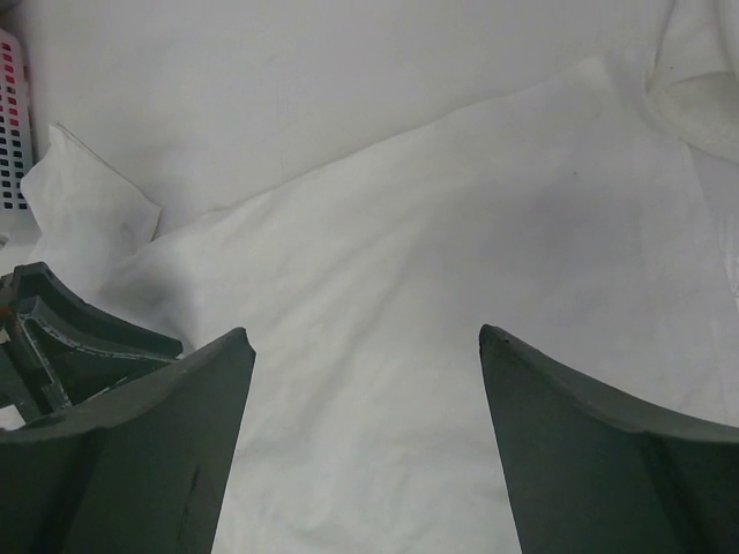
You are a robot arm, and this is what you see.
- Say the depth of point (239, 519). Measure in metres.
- 0.357 metres
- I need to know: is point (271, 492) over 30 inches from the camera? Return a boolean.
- false
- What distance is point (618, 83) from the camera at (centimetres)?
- 20.4 centimetres
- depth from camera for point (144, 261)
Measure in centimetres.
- 38.8 centimetres
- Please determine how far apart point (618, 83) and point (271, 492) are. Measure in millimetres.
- 338 millimetres
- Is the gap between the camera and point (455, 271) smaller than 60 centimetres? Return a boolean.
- true
